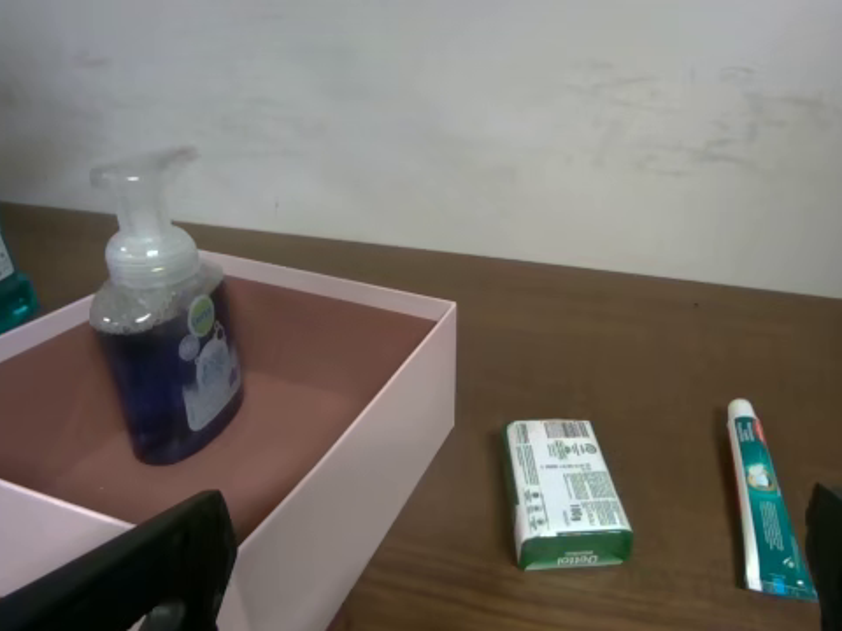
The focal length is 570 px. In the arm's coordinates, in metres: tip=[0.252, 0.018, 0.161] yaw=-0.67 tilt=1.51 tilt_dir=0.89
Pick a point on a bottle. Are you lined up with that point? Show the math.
Bottle: pixel (162, 323)
Where the gripper would land if lowered straight down: below the picture
Offset right in the picture ≈ -0.174 m
Offset up in the picture ≈ 0.190 m
Picture right, in the arm's axes = (cos(yaw), sin(yaw)) = (cos(-0.67), sin(-0.67)) = (0.784, -0.621)
Picture up, in the arm's axes = (-sin(yaw), cos(yaw)) = (0.621, 0.784)
Move = offset right × picture right + offset up × picture up = -0.174 × (0.784, -0.621) + 0.190 × (0.621, 0.784) = (-0.018, 0.257) m
Target = tip + move = (0.252, 0.018) + (-0.018, 0.257) = (0.234, 0.275) m
Length of the move = √((-0.018)² + 0.257²) = 0.258 m
Lined up (within 0.02 m)? 0.258 ≥ 0.02, so no
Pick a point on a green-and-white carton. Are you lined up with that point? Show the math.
Green-and-white carton: pixel (570, 519)
Where the gripper would land if lowered straight down: below the picture
Offset right in the picture ≈ 0.042 m
Offset up in the picture ≈ 0.133 m
Picture right, in the arm's axes = (cos(yaw), sin(yaw)) = (cos(-0.67), sin(-0.67)) = (0.784, -0.621)
Picture up, in the arm's axes = (-sin(yaw), cos(yaw)) = (0.621, 0.784)
Move = offset right × picture right + offset up × picture up = 0.042 × (0.784, -0.621) + 0.133 × (0.621, 0.784) = (0.116, 0.078) m
Target = tip + move = (0.252, 0.018) + (0.116, 0.078) = (0.368, 0.096) m
Length of the move = √(0.116² + 0.078²) = 0.140 m
Lined up (within 0.02 m)? 0.140 ≥ 0.02, so no
